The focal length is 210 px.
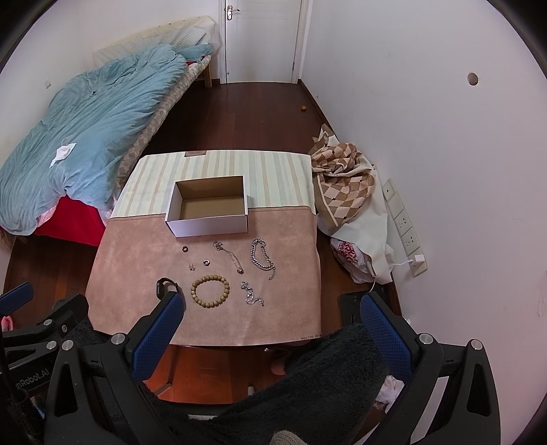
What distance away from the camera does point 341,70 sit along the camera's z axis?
3.515ft

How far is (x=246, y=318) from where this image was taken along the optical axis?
0.390 meters

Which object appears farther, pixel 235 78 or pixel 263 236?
pixel 235 78

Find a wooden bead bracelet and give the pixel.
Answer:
[209, 286]

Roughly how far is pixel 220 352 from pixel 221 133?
4.673ft

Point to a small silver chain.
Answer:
(252, 294)

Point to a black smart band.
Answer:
(163, 287)

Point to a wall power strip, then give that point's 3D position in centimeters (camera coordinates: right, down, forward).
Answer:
(405, 228), at (55.0, -1.9, 74.2)

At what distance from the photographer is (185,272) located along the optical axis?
429 millimetres

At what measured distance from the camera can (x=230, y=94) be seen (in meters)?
1.844

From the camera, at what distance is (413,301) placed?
68.0cm

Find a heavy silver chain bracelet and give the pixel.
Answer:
[262,258]

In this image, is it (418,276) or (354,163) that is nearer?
(418,276)

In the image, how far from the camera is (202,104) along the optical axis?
170.9cm

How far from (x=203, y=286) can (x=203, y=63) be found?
1931mm

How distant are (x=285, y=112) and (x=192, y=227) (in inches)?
64.95

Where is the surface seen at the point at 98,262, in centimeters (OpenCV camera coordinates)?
(-45.7, 7.9, 41.0)

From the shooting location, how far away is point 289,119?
160.1cm

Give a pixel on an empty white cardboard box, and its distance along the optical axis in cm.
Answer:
(209, 226), 44.9 cm

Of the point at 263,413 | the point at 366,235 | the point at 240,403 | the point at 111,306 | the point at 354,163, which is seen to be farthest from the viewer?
the point at 354,163

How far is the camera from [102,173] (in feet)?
1.579

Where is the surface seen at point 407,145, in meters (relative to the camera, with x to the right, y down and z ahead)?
(0.549, -0.354, 0.672)

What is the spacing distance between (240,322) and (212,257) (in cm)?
15.7
